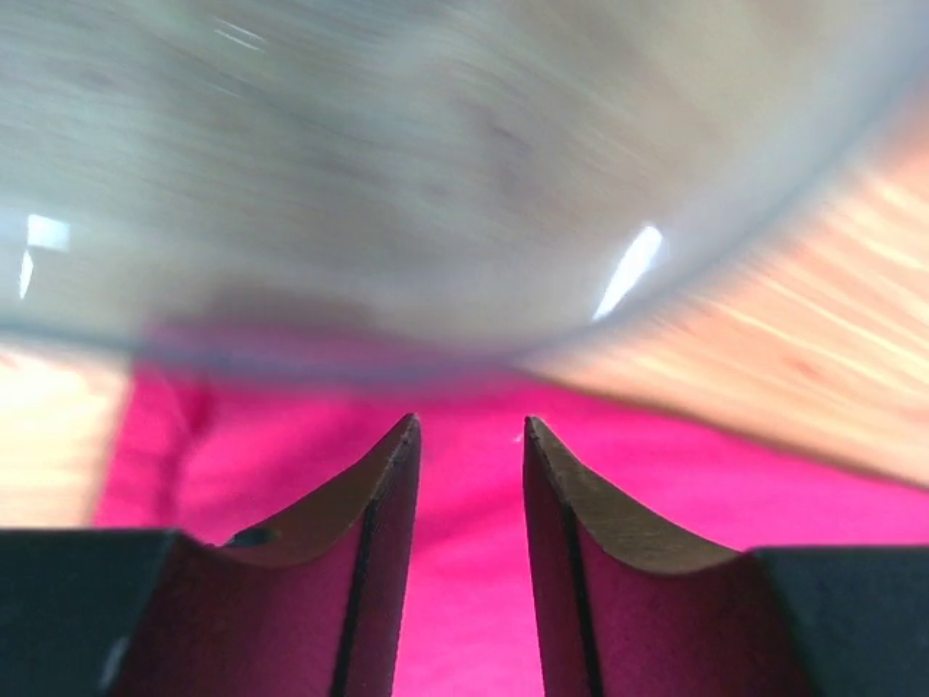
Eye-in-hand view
> Looking at the gripper, is the cloth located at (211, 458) off to its left or its right?
Left.
> What's the camera's distance to the cloth?
6.4 inches.
